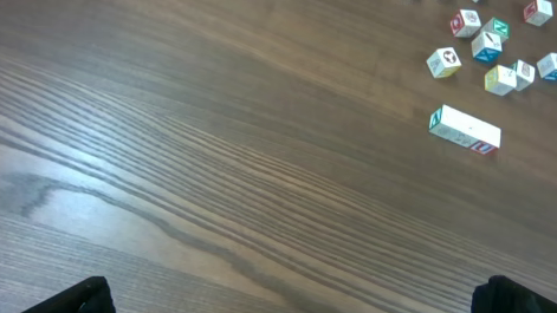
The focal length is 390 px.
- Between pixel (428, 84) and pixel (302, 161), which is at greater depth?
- pixel (428, 84)
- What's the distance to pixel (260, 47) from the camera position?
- 19.8 inches
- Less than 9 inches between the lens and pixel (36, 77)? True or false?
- false
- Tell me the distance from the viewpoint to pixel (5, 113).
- 16.2 inches
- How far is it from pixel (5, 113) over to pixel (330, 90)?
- 14.3 inches
